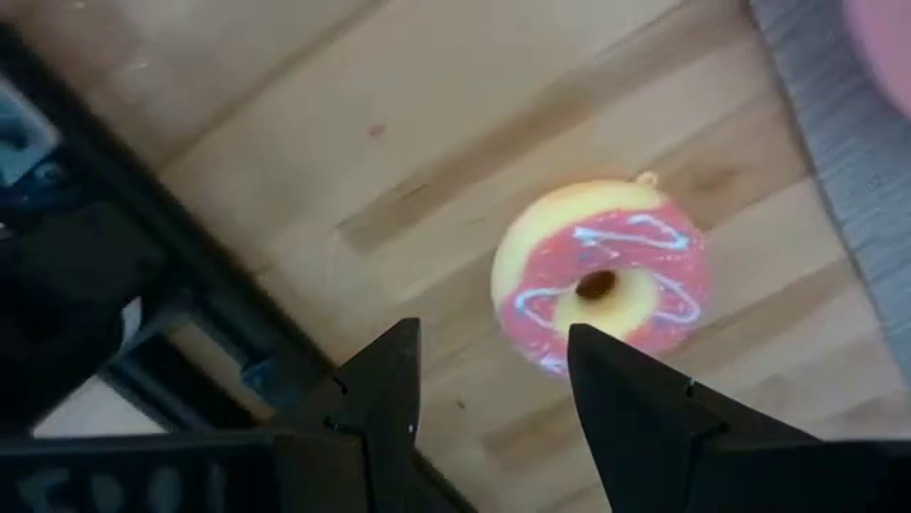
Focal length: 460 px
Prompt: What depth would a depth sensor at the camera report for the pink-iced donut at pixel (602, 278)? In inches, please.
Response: 7.6 inches

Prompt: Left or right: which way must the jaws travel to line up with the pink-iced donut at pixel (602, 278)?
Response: right

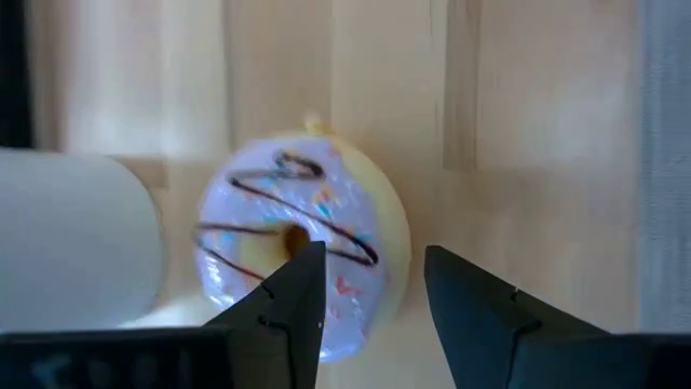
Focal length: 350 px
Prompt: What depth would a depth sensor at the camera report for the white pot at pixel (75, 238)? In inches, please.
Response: 6.0 inches

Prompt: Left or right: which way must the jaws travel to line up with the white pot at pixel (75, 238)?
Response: left

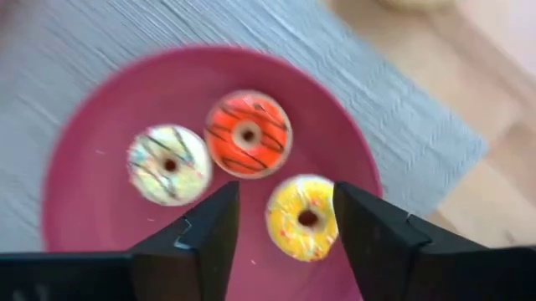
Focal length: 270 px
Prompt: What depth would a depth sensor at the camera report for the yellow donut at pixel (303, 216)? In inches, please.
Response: 6.4 inches

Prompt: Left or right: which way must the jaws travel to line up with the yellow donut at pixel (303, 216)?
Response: right

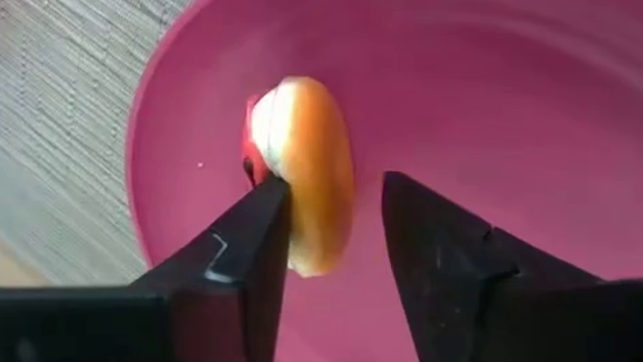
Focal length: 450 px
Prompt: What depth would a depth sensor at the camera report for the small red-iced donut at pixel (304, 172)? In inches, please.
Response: 3.8 inches

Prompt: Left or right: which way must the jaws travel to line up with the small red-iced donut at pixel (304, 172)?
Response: left

